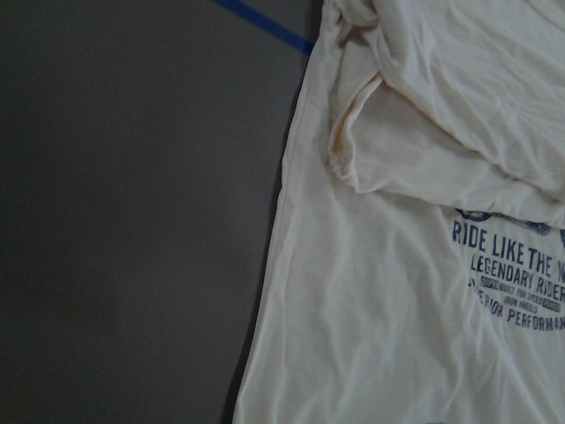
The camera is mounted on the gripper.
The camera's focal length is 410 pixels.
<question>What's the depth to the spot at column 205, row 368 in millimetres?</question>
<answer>224 mm</answer>
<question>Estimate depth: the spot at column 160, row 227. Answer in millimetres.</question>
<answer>223 mm</answer>
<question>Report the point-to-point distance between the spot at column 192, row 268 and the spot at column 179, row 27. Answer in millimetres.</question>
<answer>140 mm</answer>
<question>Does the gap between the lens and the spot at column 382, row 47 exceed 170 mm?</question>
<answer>yes</answer>
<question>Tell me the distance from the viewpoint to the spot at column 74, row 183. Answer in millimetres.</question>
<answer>209 mm</answer>
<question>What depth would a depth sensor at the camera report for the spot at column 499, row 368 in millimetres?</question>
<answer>296 mm</answer>
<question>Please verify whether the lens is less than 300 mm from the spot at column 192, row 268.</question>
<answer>yes</answer>
